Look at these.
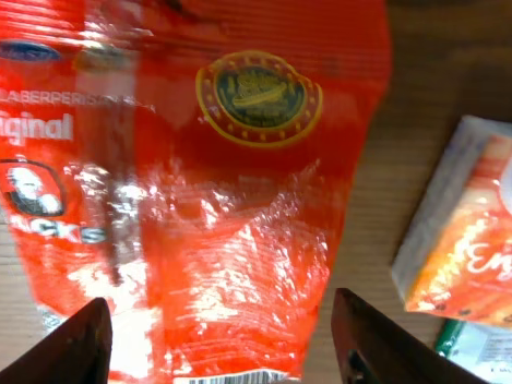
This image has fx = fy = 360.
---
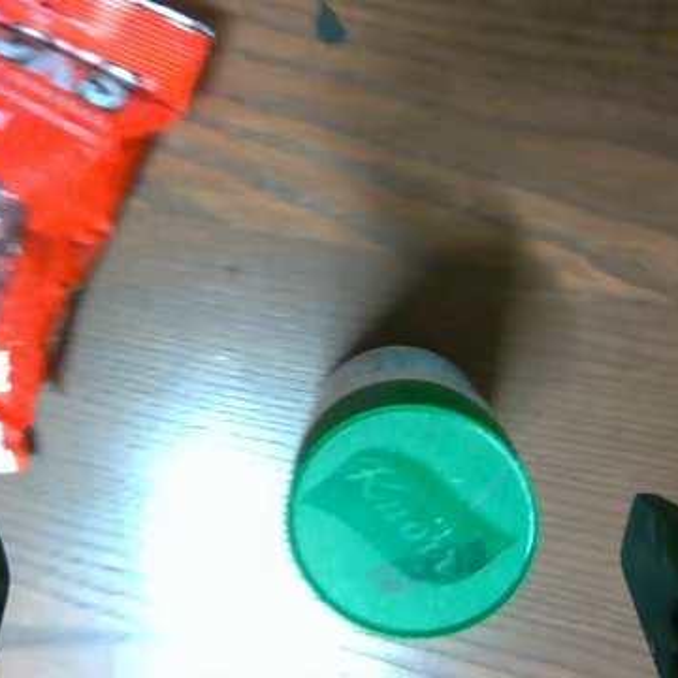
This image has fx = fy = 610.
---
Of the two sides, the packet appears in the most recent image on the left.
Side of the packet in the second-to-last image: right.
